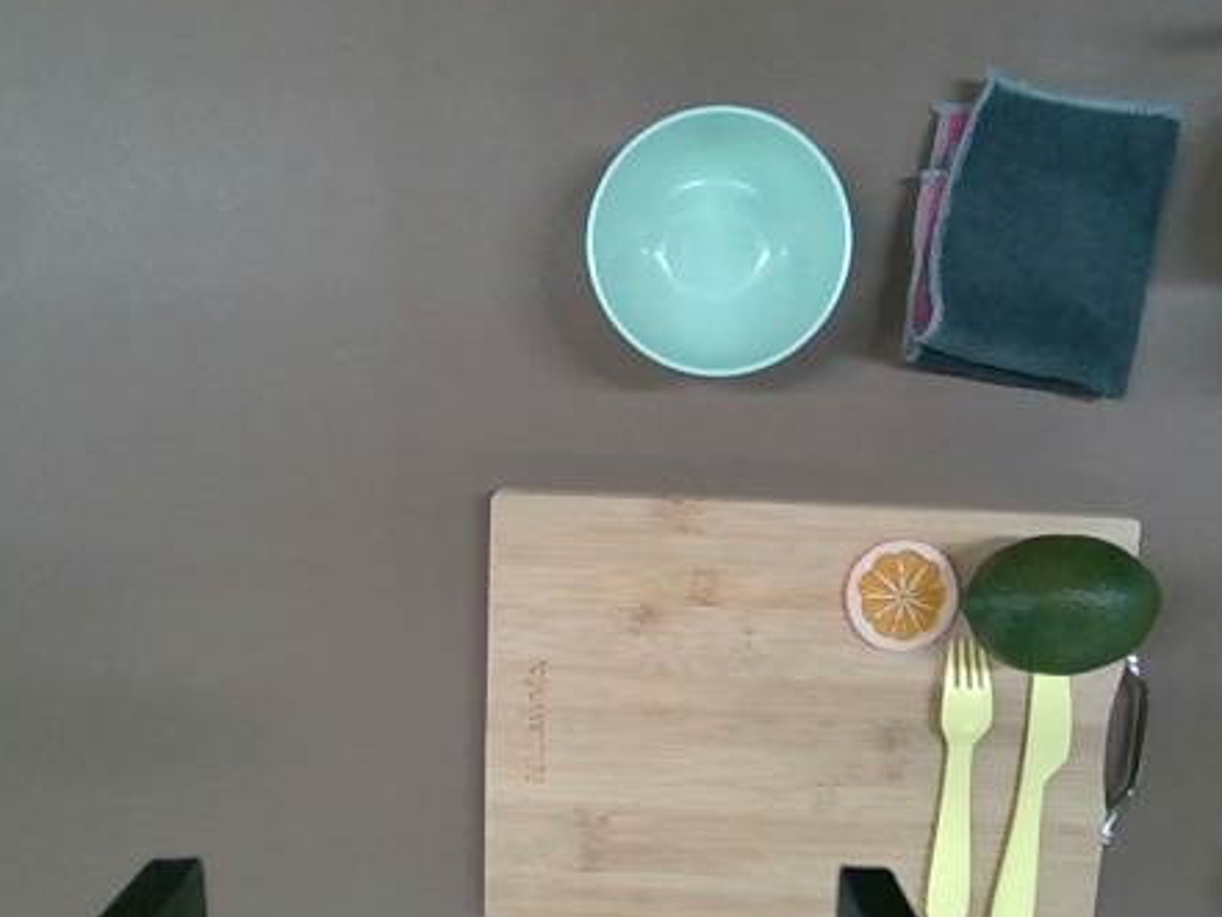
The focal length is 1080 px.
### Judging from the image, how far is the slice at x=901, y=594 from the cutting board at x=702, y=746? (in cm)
13 centimetres.

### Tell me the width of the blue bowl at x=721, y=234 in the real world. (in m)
0.12 metres.

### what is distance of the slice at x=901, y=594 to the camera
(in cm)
54 centimetres.

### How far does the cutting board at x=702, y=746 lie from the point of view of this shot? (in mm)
562 millimetres.

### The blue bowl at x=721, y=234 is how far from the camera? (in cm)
52 centimetres.

